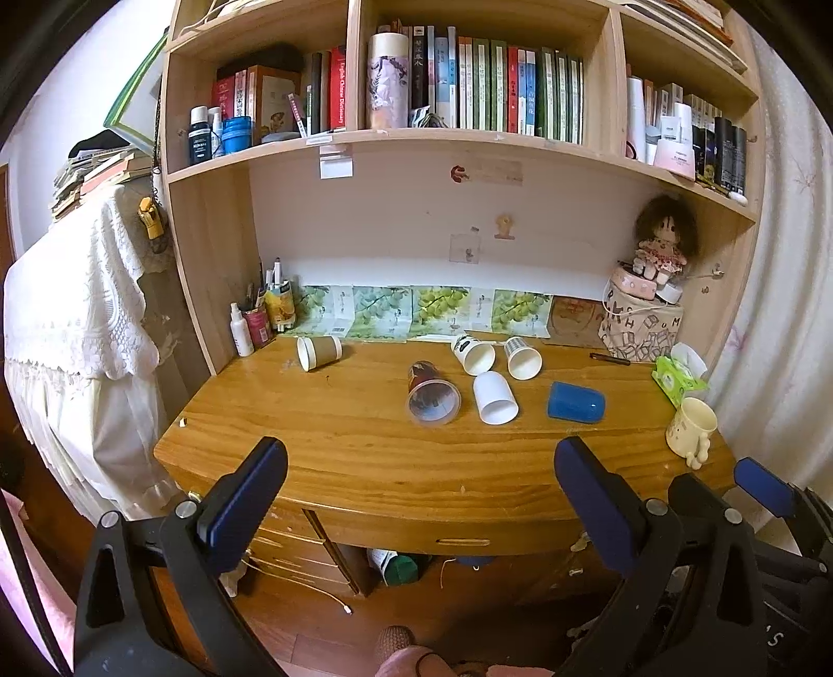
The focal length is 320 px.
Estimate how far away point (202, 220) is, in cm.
53.1
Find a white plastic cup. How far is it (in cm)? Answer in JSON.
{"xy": [525, 360], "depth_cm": 63.2}
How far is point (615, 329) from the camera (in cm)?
69.5
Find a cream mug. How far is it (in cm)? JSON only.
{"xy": [683, 431], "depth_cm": 40.8}
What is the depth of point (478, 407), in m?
0.535
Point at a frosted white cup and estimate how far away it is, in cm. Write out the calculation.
Pixel: (493, 393)
Edges: (482, 373), (504, 423)
Size in pixels = sqrt((504 - 482)^2 + (423 - 373)^2) = 55 px
Real size: about 9.8 cm
Distance = focal length * real size / size in pixels = 320 * 9.8 / 55 = 57.0 cm
